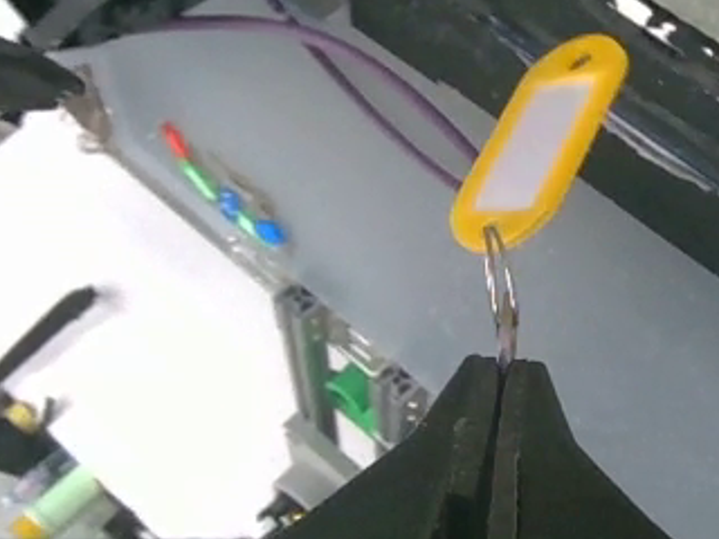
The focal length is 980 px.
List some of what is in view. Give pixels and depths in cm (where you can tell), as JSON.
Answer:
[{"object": "tag", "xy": [540, 147], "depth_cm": 16.0}, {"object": "thin ring", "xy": [495, 297]}]

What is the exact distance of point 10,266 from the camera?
9.511 feet

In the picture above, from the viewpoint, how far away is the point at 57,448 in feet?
8.711

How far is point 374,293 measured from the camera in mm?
790

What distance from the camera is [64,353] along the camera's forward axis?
2.756 meters

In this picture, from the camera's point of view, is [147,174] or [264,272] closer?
[264,272]

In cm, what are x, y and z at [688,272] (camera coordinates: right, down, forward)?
(16.2, 0.2, 46.1)

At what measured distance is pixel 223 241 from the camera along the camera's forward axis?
98.8cm

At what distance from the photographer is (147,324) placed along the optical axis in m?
2.757

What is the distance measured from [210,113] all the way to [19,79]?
2.011ft

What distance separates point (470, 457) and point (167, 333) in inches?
105.86

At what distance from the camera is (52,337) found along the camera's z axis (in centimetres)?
277.6

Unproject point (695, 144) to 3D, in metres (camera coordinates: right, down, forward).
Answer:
(0.146, -0.054, 0.405)

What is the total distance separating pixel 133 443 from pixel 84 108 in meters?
1.724

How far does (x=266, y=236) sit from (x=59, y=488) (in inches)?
76.94

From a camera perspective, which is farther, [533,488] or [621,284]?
[621,284]

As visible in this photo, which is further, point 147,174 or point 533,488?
point 147,174

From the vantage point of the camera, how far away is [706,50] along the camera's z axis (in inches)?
14.43
